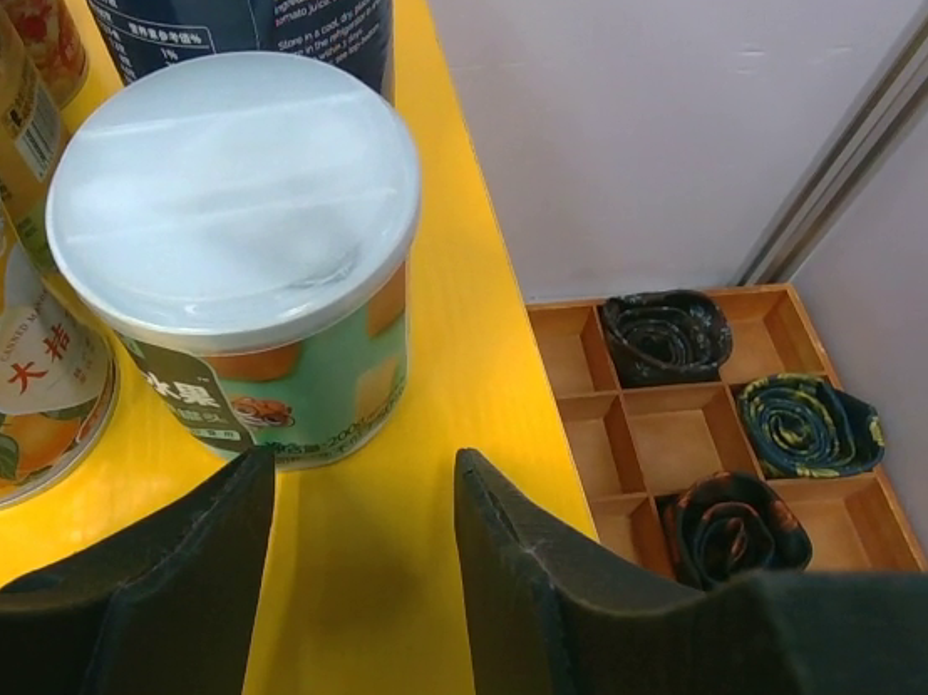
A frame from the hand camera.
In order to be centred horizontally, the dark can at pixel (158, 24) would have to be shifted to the right.
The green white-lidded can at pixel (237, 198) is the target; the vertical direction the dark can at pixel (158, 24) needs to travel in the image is down.
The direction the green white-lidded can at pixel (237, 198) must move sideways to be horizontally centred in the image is right.
